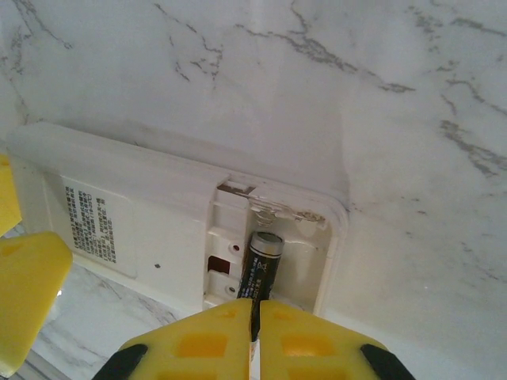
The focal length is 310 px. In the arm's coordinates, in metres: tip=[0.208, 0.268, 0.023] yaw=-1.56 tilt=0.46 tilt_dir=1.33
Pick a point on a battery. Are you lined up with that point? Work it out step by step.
Battery: pixel (266, 264)
Spot straight below the gripper: (274, 286)
Error right in the picture: about 0.003 m
Error up in the picture: about 0.016 m
Picture right, in the arm's axes = (cos(yaw), sin(yaw)) = (cos(-1.56), sin(-1.56)) = (0.011, -1.000)
Picture up, in the arm's axes = (-sin(yaw), cos(yaw)) = (1.000, 0.011)
Move = error right * picture right + error up * picture up = 0.003 * (0.011, -1.000) + 0.016 * (1.000, 0.011) = (0.016, -0.003) m
Goal = tip + move = (0.208, 0.268) + (0.016, -0.003) = (0.224, 0.265) m
Length of the move = sqrt(0.016^2 + (-0.003)^2) = 0.016 m
Lined up (within 0.02 m)? 0.016 < 0.02, so yes
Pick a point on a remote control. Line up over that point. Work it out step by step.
Remote control: pixel (134, 207)
Spot straight below the gripper: (274, 286)
Error right in the picture: about -0.040 m
Error up in the picture: about 0.028 m
Picture right, in the arm's axes = (cos(yaw), sin(yaw)) = (cos(-1.56), sin(-1.56)) = (0.011, -1.000)
Picture up, in the arm's axes = (-sin(yaw), cos(yaw)) = (1.000, 0.011)
Move = error right * picture right + error up * picture up = -0.040 * (0.011, -1.000) + 0.028 * (1.000, 0.011) = (0.028, 0.040) m
Goal = tip + move = (0.208, 0.268) + (0.028, 0.040) = (0.236, 0.308) m
Length of the move = sqrt(0.028^2 + 0.040^2) = 0.049 m
Lined up before the move (within 0.02 m)? 0.049 >= 0.02, so no
